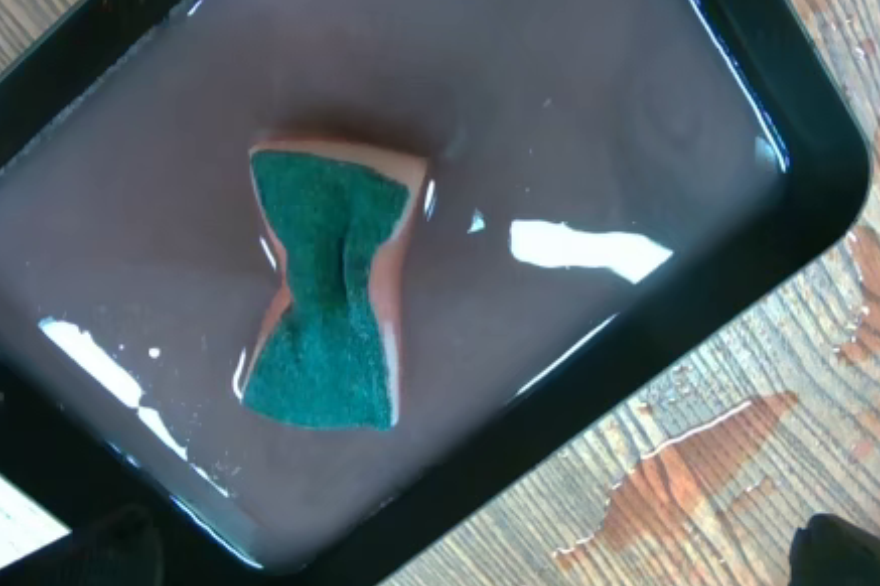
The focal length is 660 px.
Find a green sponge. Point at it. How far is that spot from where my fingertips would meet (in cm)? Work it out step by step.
Where the fingertips would meet: pixel (469, 544), depth ≈ 9.5 cm
Green sponge: pixel (335, 206), depth ≈ 20.2 cm
Ahead = object depth - fingertip depth = 20.2 - 9.5 = 10.7 cm
Right of the fingertips ≈ -4.3 cm
Down from the fingertips ≈ -6.6 cm
Straight-line distance = sqrt(ahead^2 + right^2 + down^2) = sqrt(10.7^2 + (-4.3)^2 + (-6.6)^2) = 13.3 cm
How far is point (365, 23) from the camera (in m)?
0.205
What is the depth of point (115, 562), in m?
0.084
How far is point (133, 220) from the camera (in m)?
0.215
